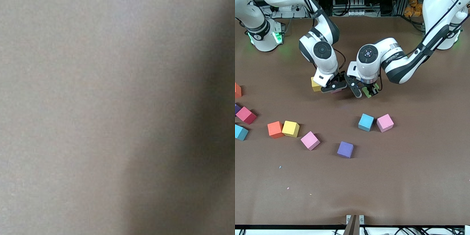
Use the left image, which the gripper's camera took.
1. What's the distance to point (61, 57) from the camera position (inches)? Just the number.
8.3
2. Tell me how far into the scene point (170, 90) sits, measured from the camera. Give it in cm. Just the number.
21.2
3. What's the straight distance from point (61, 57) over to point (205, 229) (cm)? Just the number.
11.0
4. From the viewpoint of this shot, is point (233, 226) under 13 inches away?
Yes
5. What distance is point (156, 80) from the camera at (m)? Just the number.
0.211
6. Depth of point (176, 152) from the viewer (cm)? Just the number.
21.5
